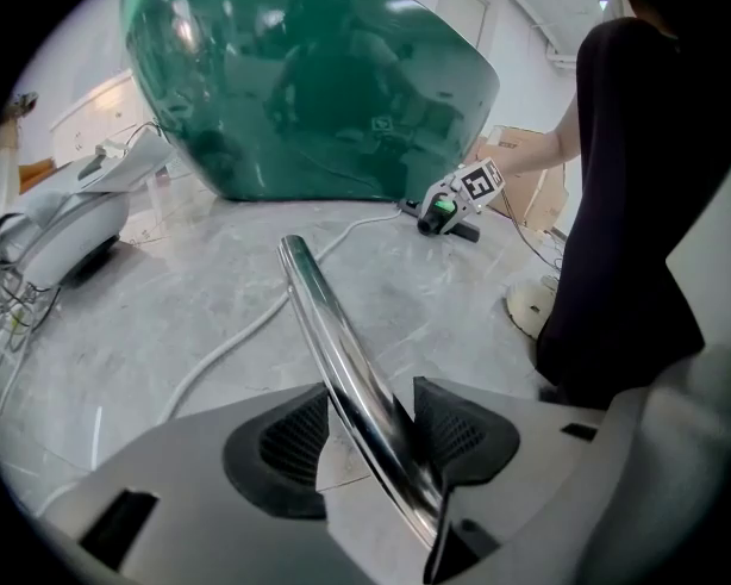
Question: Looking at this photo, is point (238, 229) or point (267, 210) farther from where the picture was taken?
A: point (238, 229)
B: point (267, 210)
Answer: B

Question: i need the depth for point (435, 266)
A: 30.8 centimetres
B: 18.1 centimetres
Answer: A

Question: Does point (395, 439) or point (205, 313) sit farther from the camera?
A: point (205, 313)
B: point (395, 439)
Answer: A

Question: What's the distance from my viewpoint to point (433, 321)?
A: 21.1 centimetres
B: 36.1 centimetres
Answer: A

